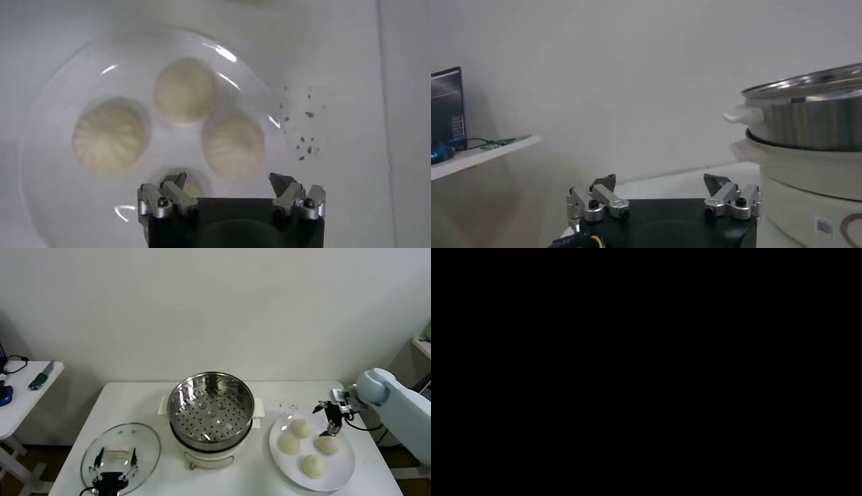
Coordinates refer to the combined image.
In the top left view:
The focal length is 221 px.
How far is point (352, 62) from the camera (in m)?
0.38
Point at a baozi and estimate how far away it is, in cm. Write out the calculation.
Pixel: (233, 142)
Edges: (218, 120), (250, 173)
Span in pixels = √((250 − 218)² + (173 − 120)²) = 62 px
Real span ≈ 8.7 cm
Depth = focal length × real span / span in pixels = 221 × 8.7 / 62 = 31.0 cm
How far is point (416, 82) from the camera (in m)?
0.39
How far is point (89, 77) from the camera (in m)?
0.27
